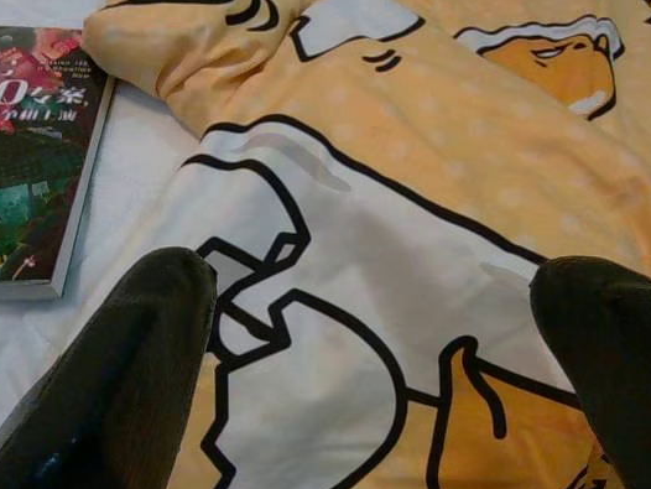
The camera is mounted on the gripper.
### Where along the depth axis is the spot at pixel (x=43, y=270), counting from the camera in centimetres? No need to be exact.
23 cm

### The spot at pixel (x=358, y=370): less than 13 cm from camera? (Y/N)
N

### Tell me the distance between the spot at pixel (x=56, y=72) and the spot at pixel (x=354, y=118). I need it in centimetres. No need to be exact.
19 cm

### Determine the distance from the spot at pixel (x=358, y=370) to the spot at pixel (x=340, y=156). I need it in centimetres. No need to be exact.
10 cm

### Identify whichever of the spot at pixel (x=545, y=258) and the spot at pixel (x=56, y=72) lies farther from the camera.
The spot at pixel (x=56, y=72)

### What depth does the camera see the spot at pixel (x=340, y=156) at in centimetres? No need to be exact.
25 cm

### How much distance separates the camera from the spot at pixel (x=354, y=118) in centimetres? No need to be exact.
27 cm

